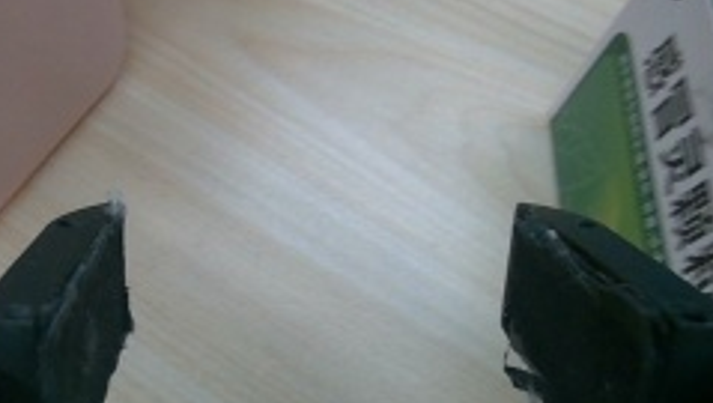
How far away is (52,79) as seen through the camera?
164 mm

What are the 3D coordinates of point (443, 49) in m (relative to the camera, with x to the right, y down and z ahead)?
(0.027, -0.050, 0.219)

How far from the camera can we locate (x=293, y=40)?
0.698 ft

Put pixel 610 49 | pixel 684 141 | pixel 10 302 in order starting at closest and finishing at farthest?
pixel 10 302 → pixel 684 141 → pixel 610 49

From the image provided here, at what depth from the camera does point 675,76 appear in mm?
149

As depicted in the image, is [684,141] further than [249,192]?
No

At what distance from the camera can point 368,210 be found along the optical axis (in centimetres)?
19.1

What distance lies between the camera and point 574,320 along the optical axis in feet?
0.28

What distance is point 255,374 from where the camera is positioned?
0.544 ft

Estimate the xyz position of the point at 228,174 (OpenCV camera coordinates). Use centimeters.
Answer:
(-3.8, -0.8, 18.9)

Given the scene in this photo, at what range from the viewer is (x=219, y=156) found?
19.1 cm

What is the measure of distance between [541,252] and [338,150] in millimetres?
111

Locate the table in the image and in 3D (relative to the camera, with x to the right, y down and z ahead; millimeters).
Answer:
[344,97], at (-4, -33, 206)

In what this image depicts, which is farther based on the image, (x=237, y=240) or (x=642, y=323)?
(x=237, y=240)

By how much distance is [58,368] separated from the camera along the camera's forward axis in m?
0.07

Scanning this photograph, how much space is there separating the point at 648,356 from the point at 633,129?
0.333 ft

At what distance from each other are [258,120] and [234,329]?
0.214ft

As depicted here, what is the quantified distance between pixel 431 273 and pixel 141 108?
0.10 metres
